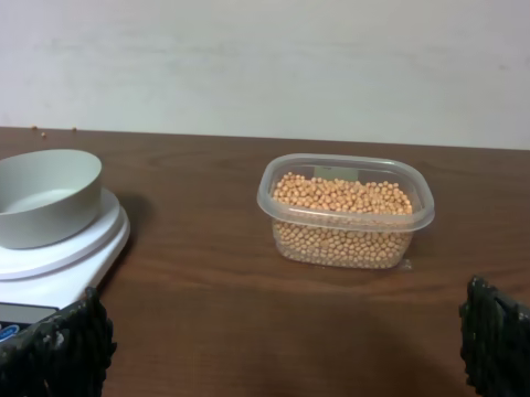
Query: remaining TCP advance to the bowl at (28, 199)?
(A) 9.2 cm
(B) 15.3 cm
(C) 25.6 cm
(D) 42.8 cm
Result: C
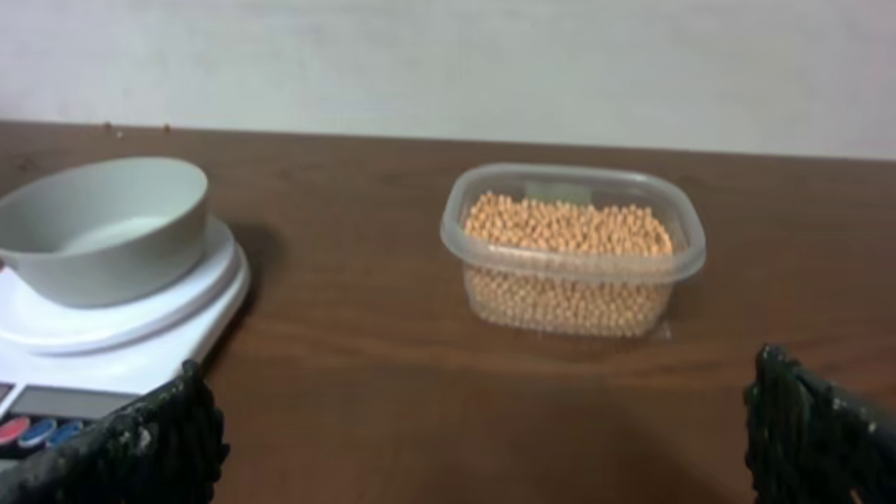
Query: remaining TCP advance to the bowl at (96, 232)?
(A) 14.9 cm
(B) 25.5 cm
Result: B
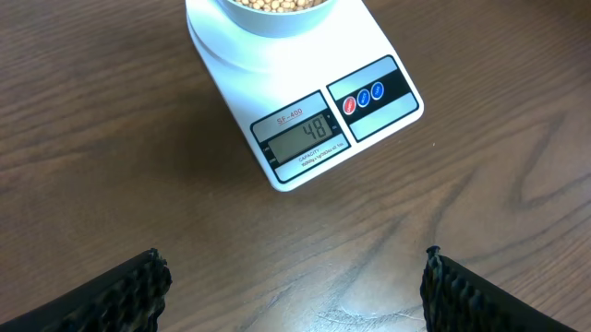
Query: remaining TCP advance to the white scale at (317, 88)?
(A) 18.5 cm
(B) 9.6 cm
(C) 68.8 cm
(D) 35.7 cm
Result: A
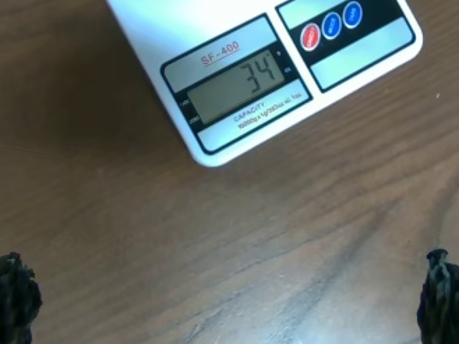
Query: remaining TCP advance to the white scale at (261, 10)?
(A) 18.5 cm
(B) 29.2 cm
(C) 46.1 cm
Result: A
